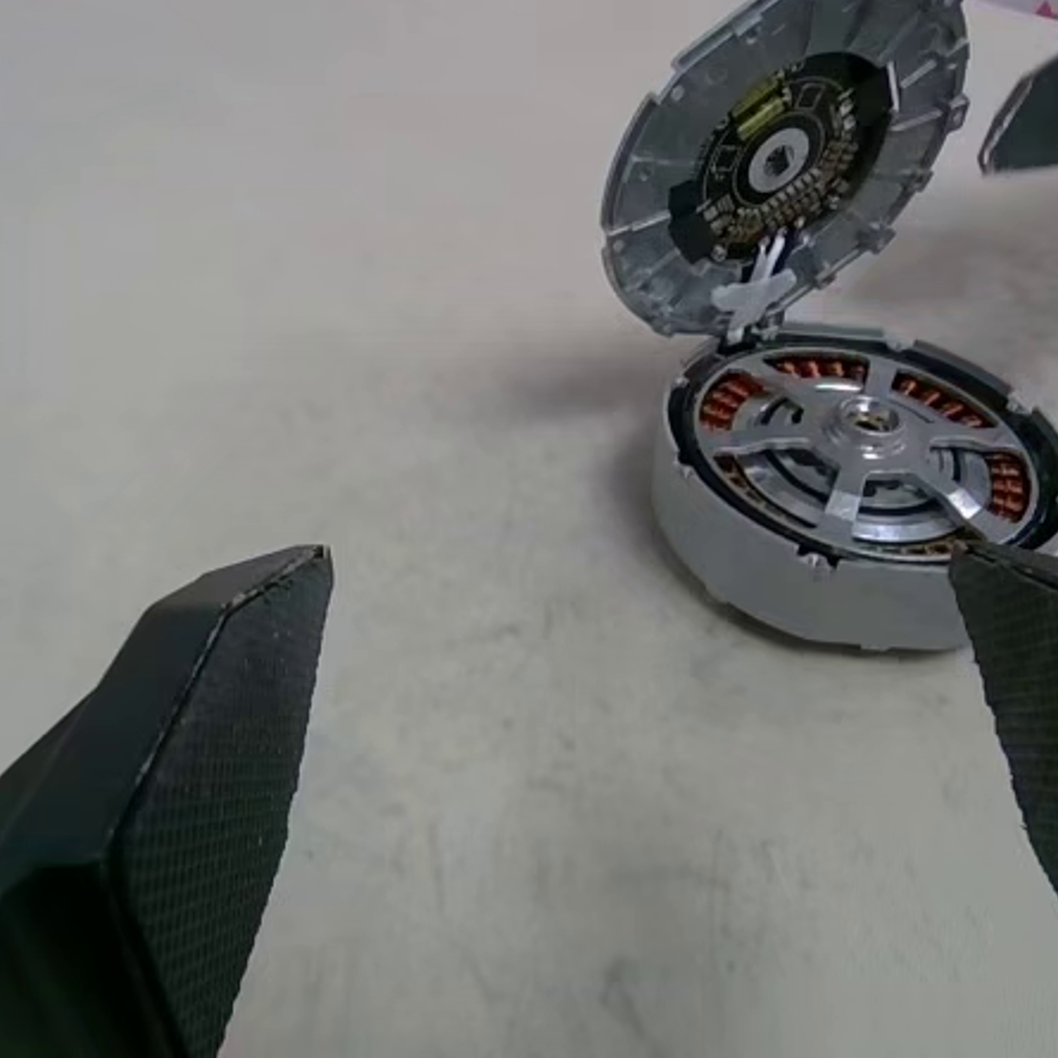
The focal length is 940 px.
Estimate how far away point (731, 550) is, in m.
0.173
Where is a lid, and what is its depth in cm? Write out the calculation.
Position in the image: (800, 124)
Edge pixels: (613, 283), (960, 9)
Apparent span = √((960 − 613)² + (283 − 9)²) = 442 px
Physical span ≈ 7.5 cm
Distance from the camera = focal length × physical span / apparent span = 940 × 7.5 / 442 = 16.0 cm
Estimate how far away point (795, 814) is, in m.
0.159
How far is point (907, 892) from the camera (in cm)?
14.8
